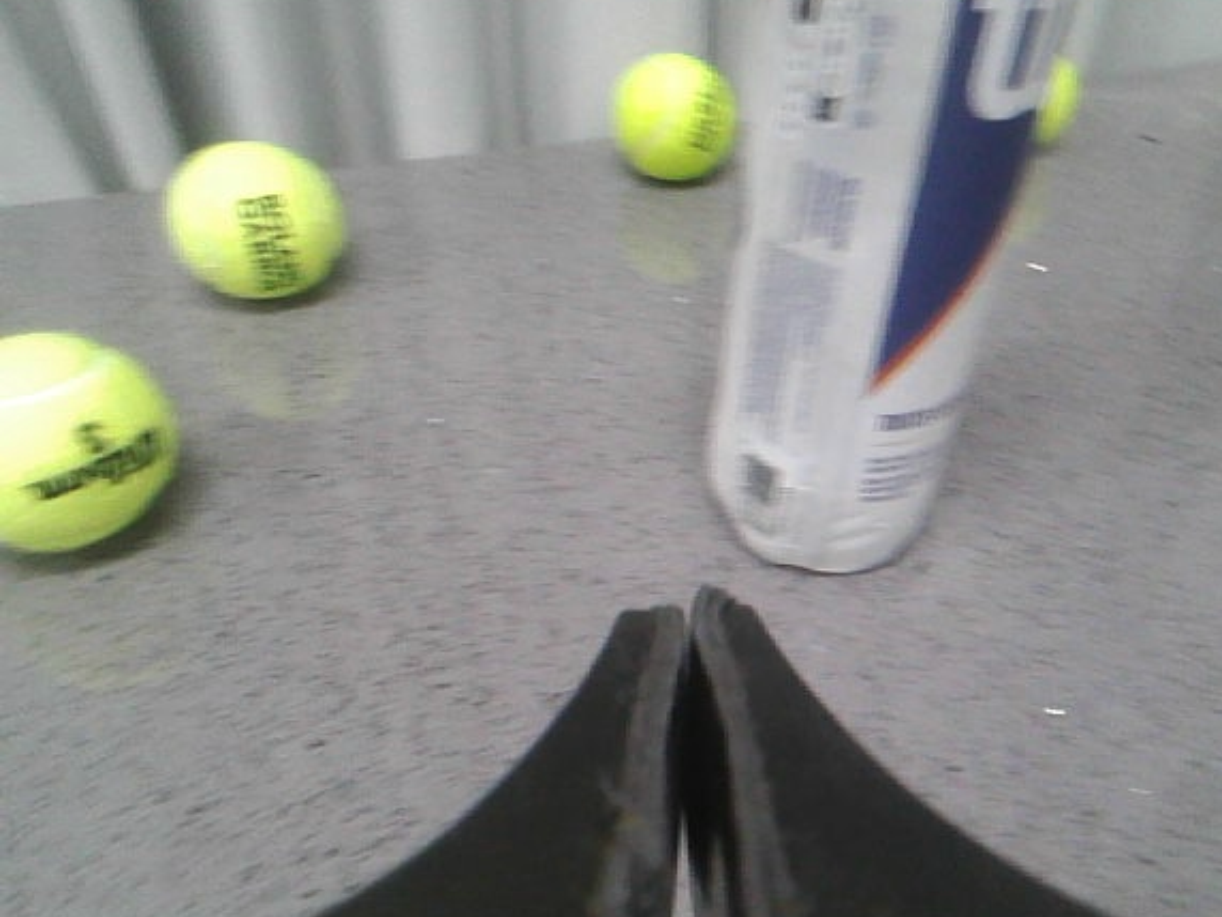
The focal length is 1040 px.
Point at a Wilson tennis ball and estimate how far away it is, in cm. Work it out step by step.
Pixel: (88, 422)
Edges: (88, 340), (88, 544)
Span in pixels = 544 - 340 = 204 px
Actual span ≈ 6.2 cm
Distance = focal length · actual span / span in pixels = 1040 · 6.2 / 204 = 31.6 cm
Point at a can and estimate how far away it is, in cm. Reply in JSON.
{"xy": [894, 90], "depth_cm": 23.4}
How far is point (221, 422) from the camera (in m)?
0.398
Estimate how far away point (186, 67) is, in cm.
54.6
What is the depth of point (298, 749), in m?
0.283
